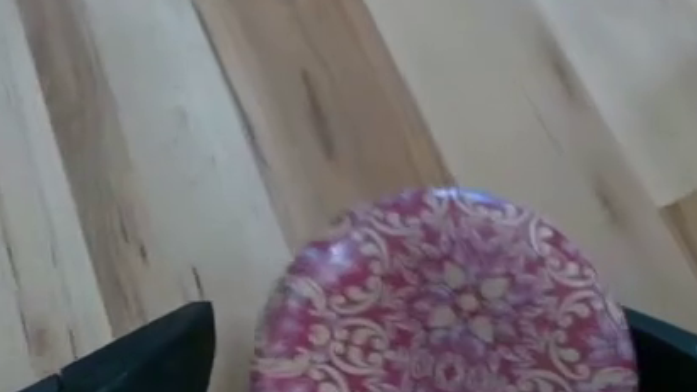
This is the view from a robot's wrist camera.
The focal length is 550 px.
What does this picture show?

It shows a round object with a pink and cream floral design between my dark gripper fingers, above a wood-plank surface.

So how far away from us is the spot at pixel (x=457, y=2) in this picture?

Approx. 153 millimeters.

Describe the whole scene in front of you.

A round, shiny object with a pink and cream floral pattern sits at the bottom of the view, with dark gripper fingers on either side of it. Behind it is a surface of light and brown wood planks running diagonally.

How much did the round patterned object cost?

I can't tell its price from this photo.

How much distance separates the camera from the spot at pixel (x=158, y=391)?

Approx. 80 millimeters.

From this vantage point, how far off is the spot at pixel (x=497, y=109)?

Approx. 141 millimeters.

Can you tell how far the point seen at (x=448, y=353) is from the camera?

Approx. 79 millimeters.

